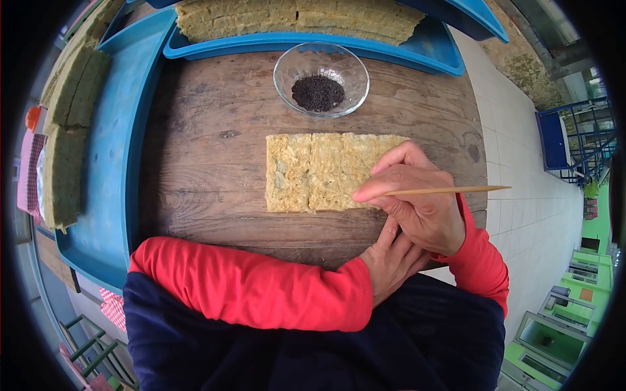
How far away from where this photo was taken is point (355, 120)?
0.703 ft

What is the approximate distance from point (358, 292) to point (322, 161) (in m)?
0.124

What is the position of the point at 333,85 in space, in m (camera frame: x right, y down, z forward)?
(0.016, -0.126, 0.199)

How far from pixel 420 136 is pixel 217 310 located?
29.0 cm

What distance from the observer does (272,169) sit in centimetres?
18.0

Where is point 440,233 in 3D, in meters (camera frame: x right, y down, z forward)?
(0.100, 0.029, 0.140)

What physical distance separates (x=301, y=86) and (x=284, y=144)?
7.4cm

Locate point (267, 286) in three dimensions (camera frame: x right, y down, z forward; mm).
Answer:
(-42, 72, 148)

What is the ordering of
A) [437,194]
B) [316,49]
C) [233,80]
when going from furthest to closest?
[233,80]
[316,49]
[437,194]

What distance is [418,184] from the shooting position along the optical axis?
12.9cm

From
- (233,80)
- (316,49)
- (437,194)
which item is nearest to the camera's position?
(437,194)

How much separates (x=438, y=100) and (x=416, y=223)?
20.4 cm

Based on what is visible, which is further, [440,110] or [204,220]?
[440,110]

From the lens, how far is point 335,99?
19.8 centimetres

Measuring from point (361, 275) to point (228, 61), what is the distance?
28.6cm

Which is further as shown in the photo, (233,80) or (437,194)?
(233,80)

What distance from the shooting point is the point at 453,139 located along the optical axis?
233 mm

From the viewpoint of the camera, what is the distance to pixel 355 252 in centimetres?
21.3

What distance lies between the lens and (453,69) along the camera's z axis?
7.14 inches

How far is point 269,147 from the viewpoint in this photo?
18.1cm

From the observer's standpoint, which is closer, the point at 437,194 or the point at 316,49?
the point at 437,194

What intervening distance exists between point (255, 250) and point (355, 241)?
107mm

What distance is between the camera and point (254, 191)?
0.198 meters
